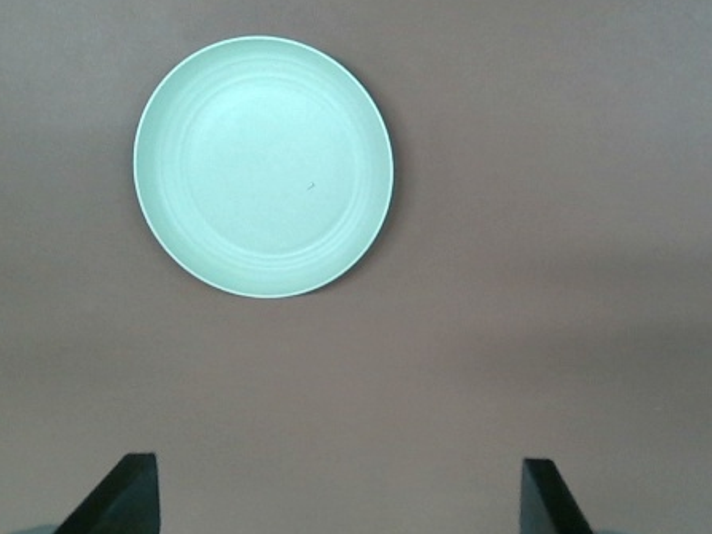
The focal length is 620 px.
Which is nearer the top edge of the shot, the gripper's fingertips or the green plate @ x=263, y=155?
The green plate @ x=263, y=155.
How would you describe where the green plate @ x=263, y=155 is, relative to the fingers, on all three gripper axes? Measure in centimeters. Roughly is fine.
9 centimetres left / 10 centimetres up / 40 centimetres forward.
